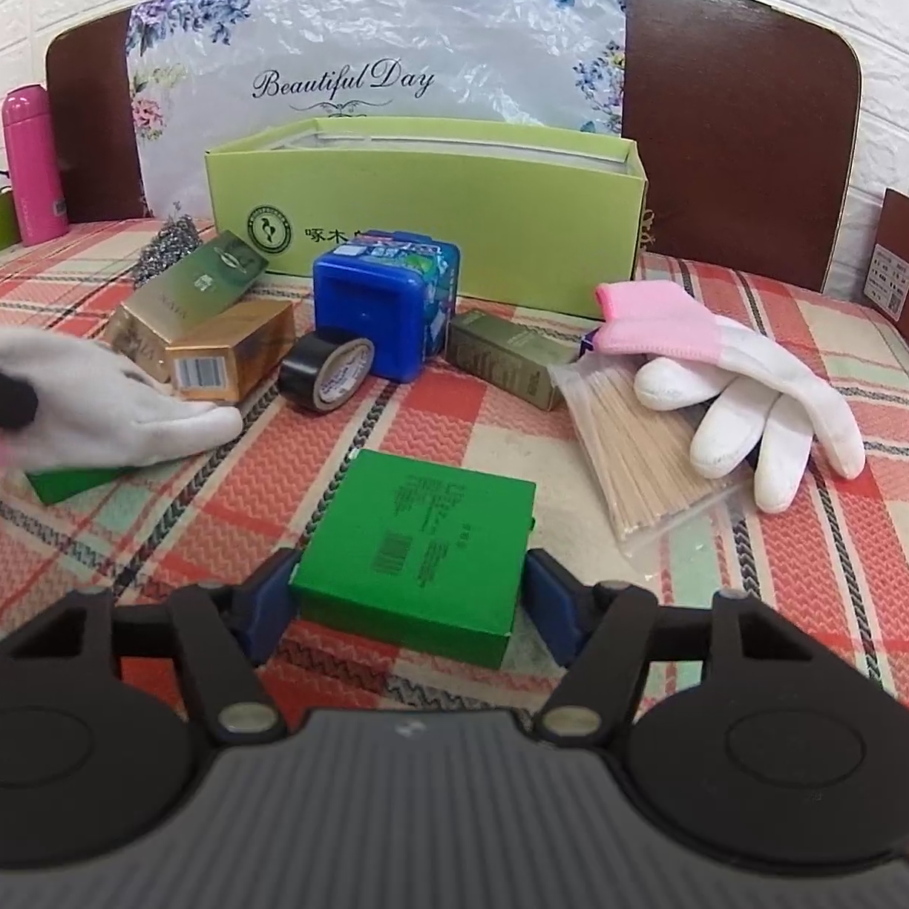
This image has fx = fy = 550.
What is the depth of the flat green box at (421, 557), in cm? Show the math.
True size ≈ 5.2 cm
Edge pixels: (309, 535), (520, 577)
Size in pixels = √((520 - 309)² + (577 - 535)²) = 215 px
Distance = focal length · true size / size in pixels = 550 · 5.2 / 215 = 13.3 cm
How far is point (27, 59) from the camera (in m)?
0.475
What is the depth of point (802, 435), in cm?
18.8
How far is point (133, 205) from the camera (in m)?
0.545
